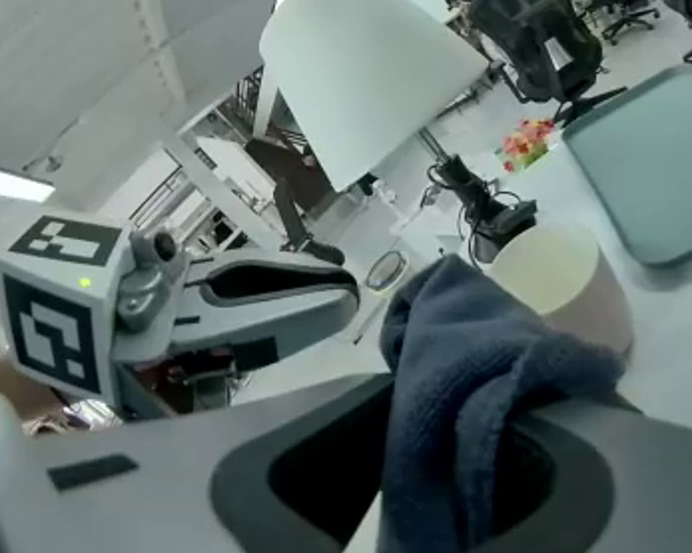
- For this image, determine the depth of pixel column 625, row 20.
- 137.4 cm
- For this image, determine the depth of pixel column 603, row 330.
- 14.0 cm
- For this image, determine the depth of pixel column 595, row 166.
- 28.0 cm
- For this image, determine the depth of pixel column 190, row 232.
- 371.6 cm
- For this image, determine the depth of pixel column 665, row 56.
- 92.3 cm
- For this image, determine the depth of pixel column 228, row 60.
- 324.5 cm
